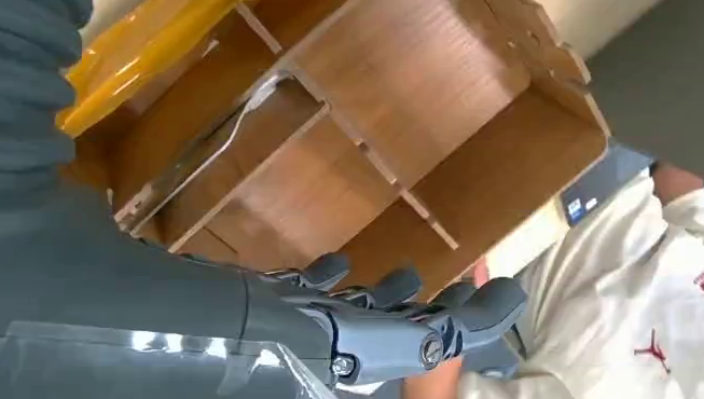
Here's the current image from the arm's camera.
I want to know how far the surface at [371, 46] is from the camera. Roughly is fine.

Depth: 23 cm.

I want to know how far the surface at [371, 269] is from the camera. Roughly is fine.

Depth: 26 cm.

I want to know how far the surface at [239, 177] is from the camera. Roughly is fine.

Depth: 20 cm.

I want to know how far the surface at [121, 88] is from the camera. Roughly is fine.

Depth: 18 cm.

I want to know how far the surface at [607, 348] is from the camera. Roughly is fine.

Depth: 63 cm.

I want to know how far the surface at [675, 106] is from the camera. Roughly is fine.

Depth: 27 cm.

